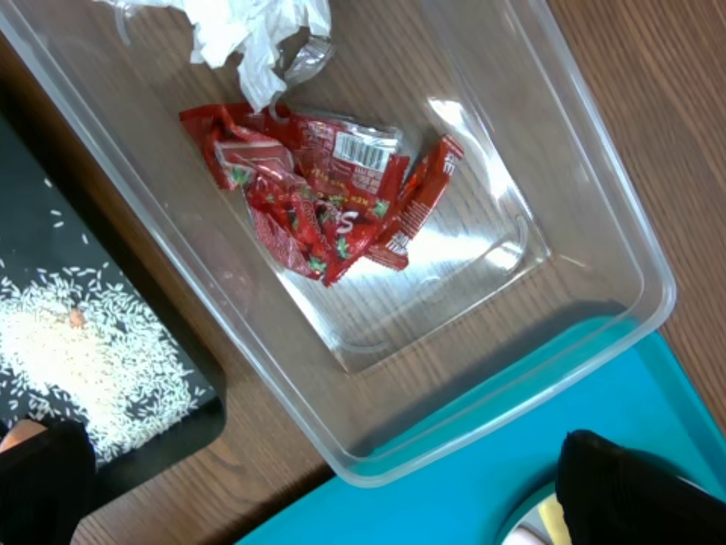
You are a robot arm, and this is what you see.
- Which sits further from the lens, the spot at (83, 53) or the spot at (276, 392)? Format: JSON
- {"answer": "spot at (83, 53)"}
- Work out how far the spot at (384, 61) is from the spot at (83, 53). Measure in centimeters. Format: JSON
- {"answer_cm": 17.6}
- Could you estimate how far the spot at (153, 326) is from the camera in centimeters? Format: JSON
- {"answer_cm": 31.4}
